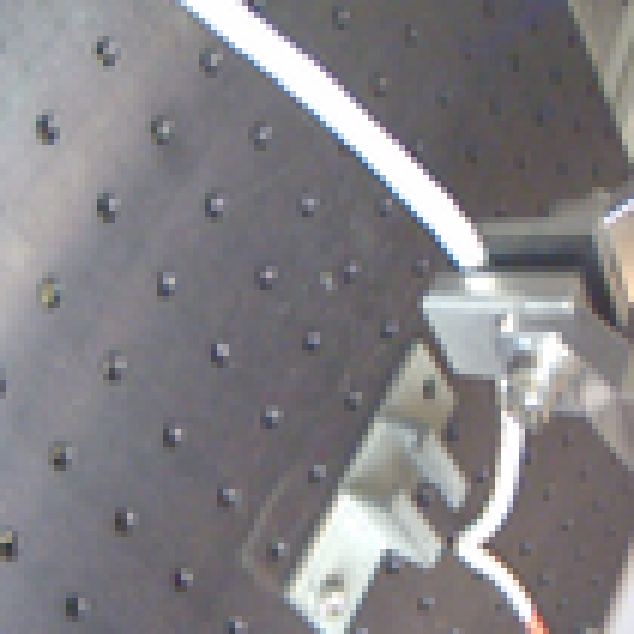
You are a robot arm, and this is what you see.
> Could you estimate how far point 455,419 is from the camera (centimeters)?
26.1 centimeters.
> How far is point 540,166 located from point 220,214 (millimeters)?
172 millimeters.
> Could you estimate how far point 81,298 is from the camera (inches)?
6.8 inches.
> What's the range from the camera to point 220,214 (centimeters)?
20.0 centimeters.
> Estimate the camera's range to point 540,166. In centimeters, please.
29.4 centimeters.
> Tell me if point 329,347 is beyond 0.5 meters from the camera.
No.
